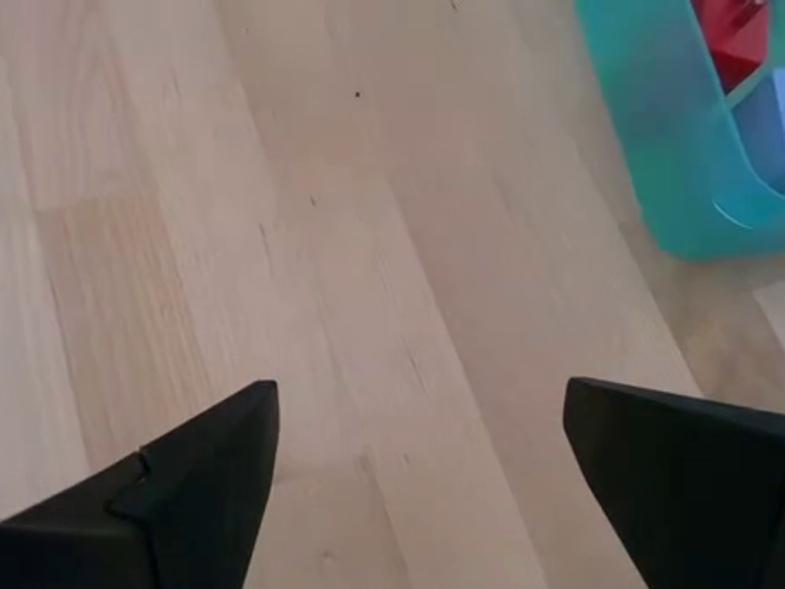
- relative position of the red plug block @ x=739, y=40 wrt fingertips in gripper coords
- Right 13.1 centimeters, up 7.8 centimeters, forward 14.7 centimeters
